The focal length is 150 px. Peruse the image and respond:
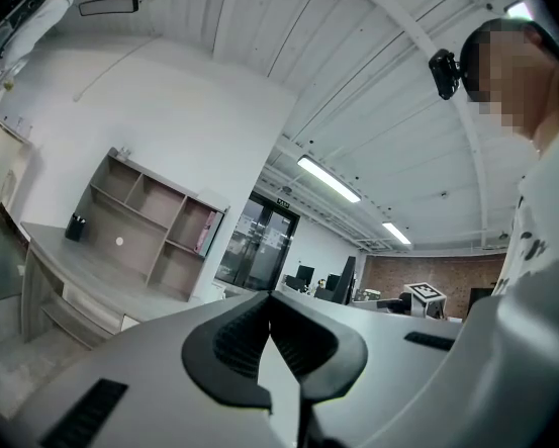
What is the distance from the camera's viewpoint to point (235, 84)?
1.09 m

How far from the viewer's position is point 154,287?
640mm

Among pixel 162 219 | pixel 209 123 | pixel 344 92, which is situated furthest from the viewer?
pixel 344 92

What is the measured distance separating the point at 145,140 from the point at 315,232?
14.177 ft

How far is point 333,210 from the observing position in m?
3.50

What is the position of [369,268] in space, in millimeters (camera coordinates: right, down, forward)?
(3150, 1556, 4872)

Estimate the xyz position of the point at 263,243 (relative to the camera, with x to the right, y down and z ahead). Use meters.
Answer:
(-0.419, 0.504, 3.935)

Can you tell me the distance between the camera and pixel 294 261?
160.45 inches

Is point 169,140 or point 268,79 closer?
point 169,140

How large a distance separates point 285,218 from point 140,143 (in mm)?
3746

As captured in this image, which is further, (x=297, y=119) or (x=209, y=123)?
(x=297, y=119)

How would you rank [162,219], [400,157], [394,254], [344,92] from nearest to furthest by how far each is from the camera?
[162,219], [344,92], [400,157], [394,254]

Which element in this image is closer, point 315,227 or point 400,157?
point 400,157

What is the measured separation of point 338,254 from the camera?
4784 mm

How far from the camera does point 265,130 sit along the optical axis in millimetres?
1171

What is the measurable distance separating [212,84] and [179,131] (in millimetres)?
626

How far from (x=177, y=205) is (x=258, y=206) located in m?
3.17

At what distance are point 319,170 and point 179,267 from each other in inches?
74.15

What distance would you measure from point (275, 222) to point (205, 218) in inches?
128.19

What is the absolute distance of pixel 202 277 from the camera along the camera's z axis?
860 millimetres

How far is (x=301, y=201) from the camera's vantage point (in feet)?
13.05

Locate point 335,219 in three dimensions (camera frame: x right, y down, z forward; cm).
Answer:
(154.8, -10.9, 414.0)

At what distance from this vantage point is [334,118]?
1594 mm
